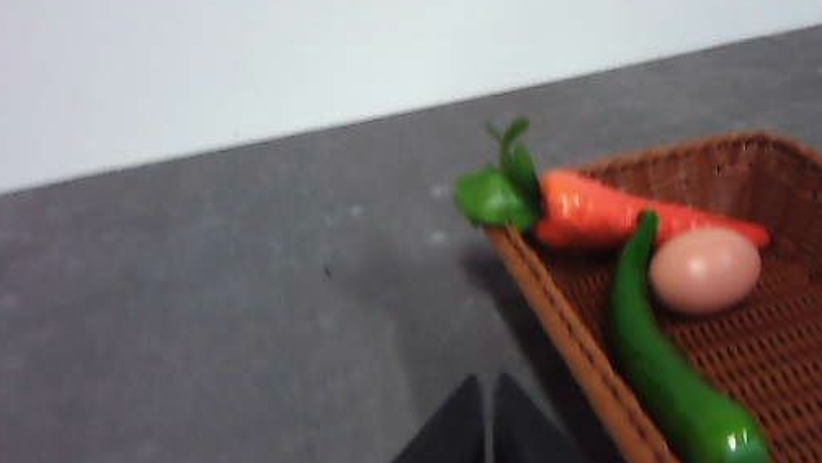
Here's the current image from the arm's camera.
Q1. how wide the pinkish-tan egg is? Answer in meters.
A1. 0.054 meters

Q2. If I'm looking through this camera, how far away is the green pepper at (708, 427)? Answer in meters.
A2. 0.274 meters

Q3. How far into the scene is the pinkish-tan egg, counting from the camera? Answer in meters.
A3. 0.369 meters

